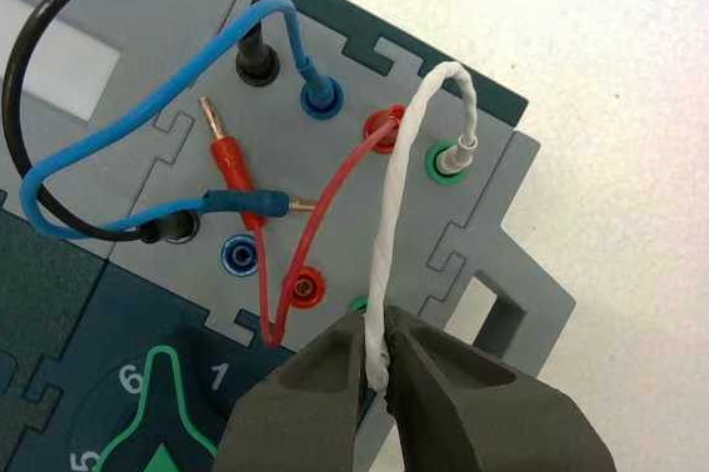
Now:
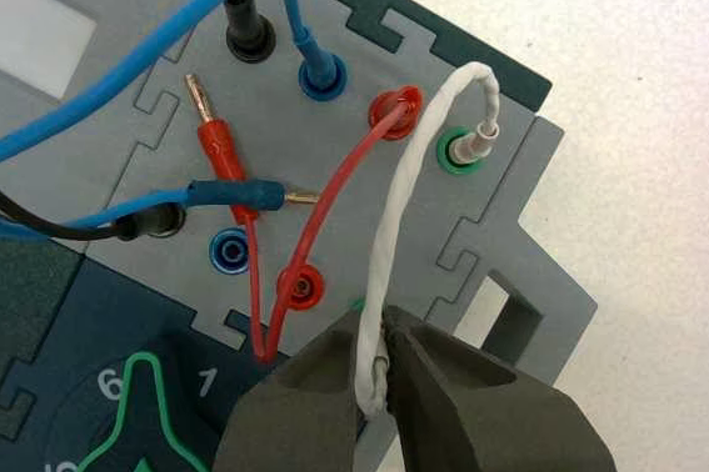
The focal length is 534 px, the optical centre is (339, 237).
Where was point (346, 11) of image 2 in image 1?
[342, 40]
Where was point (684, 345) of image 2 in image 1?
[669, 346]
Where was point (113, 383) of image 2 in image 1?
[133, 378]
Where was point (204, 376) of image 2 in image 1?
[216, 371]
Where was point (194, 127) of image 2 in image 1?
[207, 144]
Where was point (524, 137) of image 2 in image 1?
[504, 150]
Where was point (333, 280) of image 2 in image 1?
[333, 281]
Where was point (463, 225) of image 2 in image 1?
[450, 230]
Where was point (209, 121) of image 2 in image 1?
[221, 138]
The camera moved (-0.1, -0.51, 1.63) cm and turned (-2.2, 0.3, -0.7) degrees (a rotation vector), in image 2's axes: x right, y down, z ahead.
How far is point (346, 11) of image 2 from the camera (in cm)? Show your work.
In image 1: (342, 40)
Lens distortion: small
With the camera's turn undone = (342, 40) rotated by (2.2, -0.3, 0.7) degrees = (342, 16)
Shift in y = 16 - 11 = 5 px, too small to triangulate
Estimated depth ≈ 14.9 cm
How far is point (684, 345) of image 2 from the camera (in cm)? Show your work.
In image 1: (669, 346)
Lens distortion: small
With the camera's turn undone = (669, 346) rotated by (2.2, -0.3, 0.7) degrees = (662, 328)
Shift in x = 662 - 684 = -22 px
Pixels from centre = 662 - 339 = 323 px
Depth = (focal length × move right - pixels from centre × move ahead) / shift = (534 × (-0.1) - 323 × 1.63) / (-22) = (-53.4 - 526.49) / (-22) = -579.89 / (-22) = 26.4 cm
